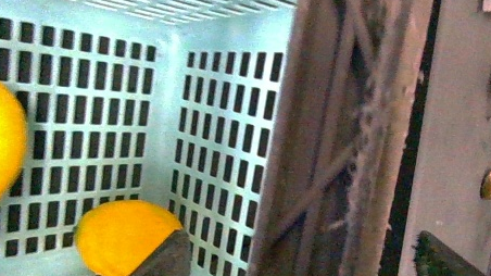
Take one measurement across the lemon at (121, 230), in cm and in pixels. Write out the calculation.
Actual size ≈ 6.4 cm
Opposite edges: (86, 263), (151, 204)
Size in the image = √((151 - 86)² + (263 - 204)²) = 88 px
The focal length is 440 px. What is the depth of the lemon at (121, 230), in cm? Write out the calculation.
Distance from the camera = focal length × actual size / size in the image = 440 × 6.4 / 88 = 32.0 cm
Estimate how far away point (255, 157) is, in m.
0.317
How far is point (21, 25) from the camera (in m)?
0.282
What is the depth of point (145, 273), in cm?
8.3
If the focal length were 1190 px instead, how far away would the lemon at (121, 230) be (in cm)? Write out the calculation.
Distance from the camera = focal length × actual size / size in the image = 1190 × 6.4 / 88 = 86.5 cm
